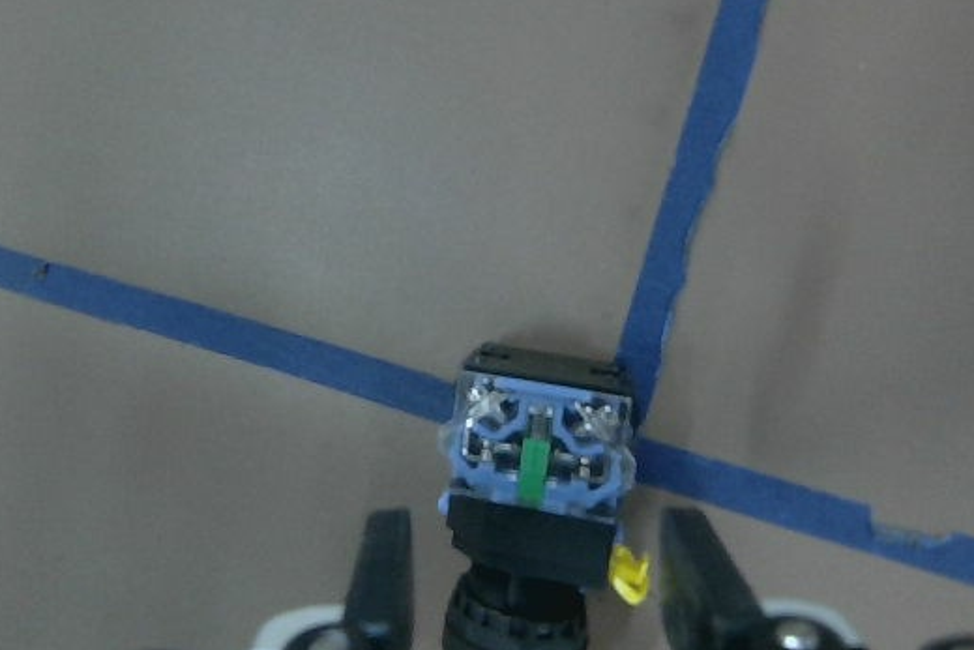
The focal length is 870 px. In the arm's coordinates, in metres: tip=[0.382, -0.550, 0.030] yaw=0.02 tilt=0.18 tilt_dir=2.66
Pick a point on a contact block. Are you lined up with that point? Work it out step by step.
Contact block: pixel (538, 454)
Spot straight below the gripper: (535, 558)
Offset right in the picture ≈ 0.001 m
Offset up in the picture ≈ 0.021 m
Picture right, in the arm's axes = (cos(yaw), sin(yaw)) = (cos(0.02), sin(0.02)) = (1.000, 0.020)
Picture up, in the arm's axes = (-sin(yaw), cos(yaw)) = (-0.020, 1.000)
Move = offset right · picture right + offset up · picture up = 0.001 · (1.000, 0.020) + 0.021 · (-0.020, 1.000) = (0.001, 0.021) m
New position = tip + move = (0.382, -0.550) + (0.001, 0.021) = (0.383, -0.529) m
Distance to move = √(0.001² + 0.021²) = 0.021 m
Lined up (within 0.02 m)? 0.021 ≥ 0.02, so no
